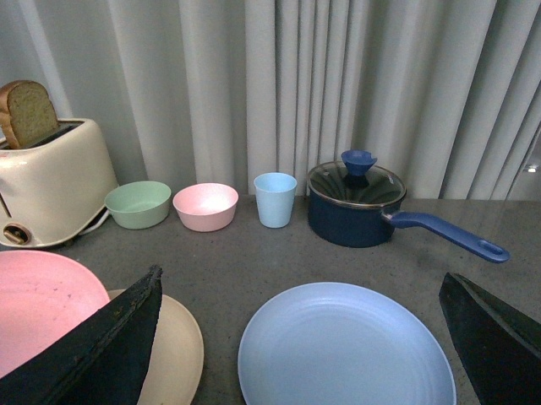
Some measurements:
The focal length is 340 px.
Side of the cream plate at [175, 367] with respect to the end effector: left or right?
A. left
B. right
A

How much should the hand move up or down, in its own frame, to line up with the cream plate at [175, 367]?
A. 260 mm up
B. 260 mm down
B

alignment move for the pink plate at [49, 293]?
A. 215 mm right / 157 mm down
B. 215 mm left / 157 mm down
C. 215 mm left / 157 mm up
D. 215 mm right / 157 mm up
B

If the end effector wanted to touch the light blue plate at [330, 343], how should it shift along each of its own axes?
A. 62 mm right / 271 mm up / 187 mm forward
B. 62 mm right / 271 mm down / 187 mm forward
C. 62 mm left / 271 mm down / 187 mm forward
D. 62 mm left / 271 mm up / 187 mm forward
B

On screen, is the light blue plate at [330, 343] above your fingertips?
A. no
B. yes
A

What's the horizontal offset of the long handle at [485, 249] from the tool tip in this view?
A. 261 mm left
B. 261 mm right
B

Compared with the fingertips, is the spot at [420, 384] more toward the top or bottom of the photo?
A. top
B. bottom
B

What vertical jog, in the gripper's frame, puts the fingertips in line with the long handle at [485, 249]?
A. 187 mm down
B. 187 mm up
A

